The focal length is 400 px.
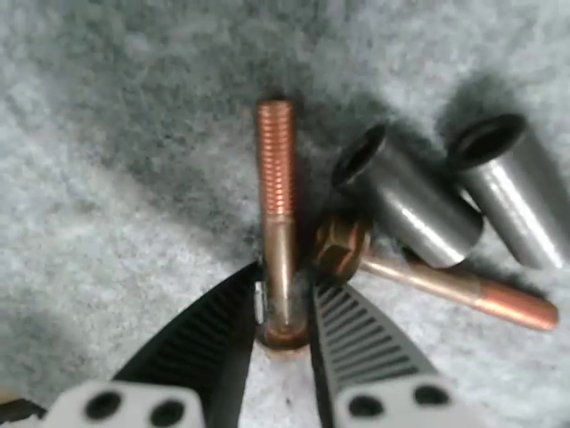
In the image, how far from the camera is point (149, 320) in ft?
0.426

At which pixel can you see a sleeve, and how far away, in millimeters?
(408, 209), 93 millimeters

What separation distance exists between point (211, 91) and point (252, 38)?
1.5 centimetres

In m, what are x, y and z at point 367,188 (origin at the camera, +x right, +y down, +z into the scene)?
(0.019, -0.006, 0.092)

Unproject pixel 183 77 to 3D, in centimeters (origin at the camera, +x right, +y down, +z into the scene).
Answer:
(-2.3, -3.1, 9.1)

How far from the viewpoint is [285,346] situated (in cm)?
11.4

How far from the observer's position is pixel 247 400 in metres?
0.145

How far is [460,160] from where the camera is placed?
0.091 meters

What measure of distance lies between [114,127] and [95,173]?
15 millimetres

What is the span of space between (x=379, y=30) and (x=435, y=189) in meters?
0.037

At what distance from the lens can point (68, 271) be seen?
0.122 meters

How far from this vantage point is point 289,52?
0.086 meters

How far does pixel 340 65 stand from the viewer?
0.285 ft

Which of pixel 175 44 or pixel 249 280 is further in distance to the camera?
pixel 249 280

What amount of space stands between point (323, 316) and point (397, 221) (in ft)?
0.097

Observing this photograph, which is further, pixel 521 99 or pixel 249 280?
pixel 249 280

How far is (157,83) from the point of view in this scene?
92 mm
